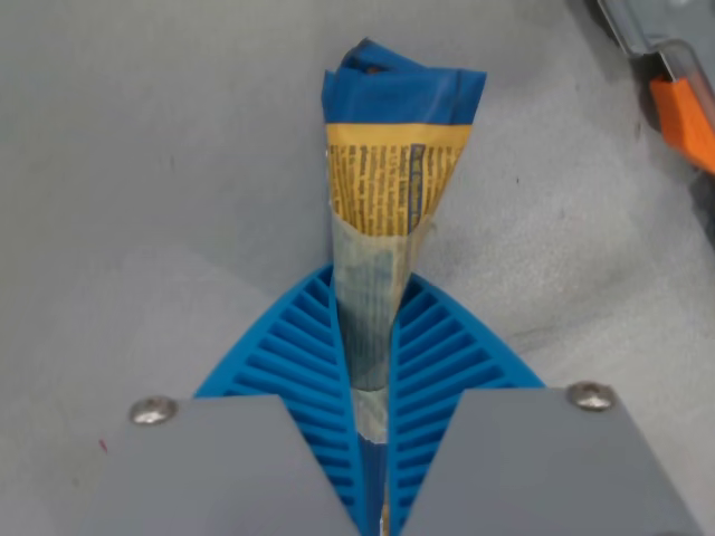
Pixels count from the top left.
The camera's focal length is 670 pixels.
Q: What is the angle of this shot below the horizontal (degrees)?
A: about 68 degrees
